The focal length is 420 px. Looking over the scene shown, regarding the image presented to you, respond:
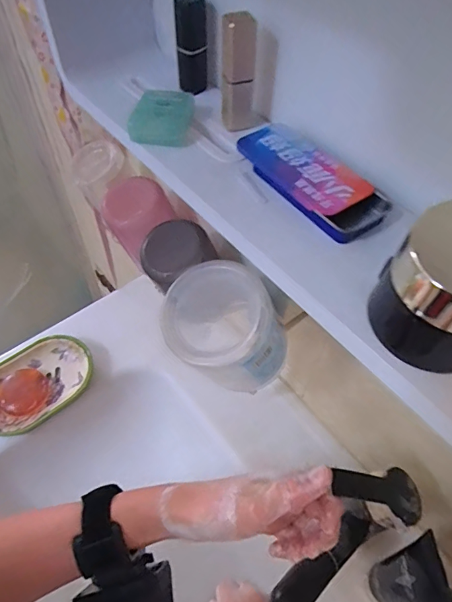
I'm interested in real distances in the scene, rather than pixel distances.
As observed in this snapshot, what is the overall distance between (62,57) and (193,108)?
0.12 metres

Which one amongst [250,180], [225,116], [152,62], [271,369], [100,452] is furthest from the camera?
[100,452]

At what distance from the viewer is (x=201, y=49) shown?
324 millimetres

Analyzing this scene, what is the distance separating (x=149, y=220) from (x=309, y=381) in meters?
0.29

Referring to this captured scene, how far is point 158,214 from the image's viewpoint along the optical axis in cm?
39.2

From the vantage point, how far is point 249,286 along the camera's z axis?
30.9cm

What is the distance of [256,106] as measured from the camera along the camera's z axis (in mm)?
309

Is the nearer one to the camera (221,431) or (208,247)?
(208,247)

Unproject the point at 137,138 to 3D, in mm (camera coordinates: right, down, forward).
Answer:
(-66, -121, 305)

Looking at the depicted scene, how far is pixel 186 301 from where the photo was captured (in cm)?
32.2

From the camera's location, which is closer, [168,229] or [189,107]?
[189,107]

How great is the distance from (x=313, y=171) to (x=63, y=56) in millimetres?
237

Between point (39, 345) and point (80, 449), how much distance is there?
152 millimetres

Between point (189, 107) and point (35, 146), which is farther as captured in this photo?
point (35, 146)

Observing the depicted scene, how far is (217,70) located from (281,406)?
41.9cm

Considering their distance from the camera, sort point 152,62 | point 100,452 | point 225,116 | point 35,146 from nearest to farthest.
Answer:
point 225,116 → point 152,62 → point 100,452 → point 35,146

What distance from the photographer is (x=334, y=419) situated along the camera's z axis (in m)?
0.54

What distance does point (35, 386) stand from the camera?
1.821ft

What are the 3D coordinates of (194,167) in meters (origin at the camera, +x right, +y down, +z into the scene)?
(-0.022, -0.095, 0.296)

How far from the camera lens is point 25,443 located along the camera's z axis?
22.00 inches

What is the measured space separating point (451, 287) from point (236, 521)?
0.21 m

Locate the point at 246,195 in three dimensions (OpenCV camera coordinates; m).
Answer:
(0.014, -0.070, 0.279)

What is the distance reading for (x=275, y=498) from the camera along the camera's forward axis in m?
0.30
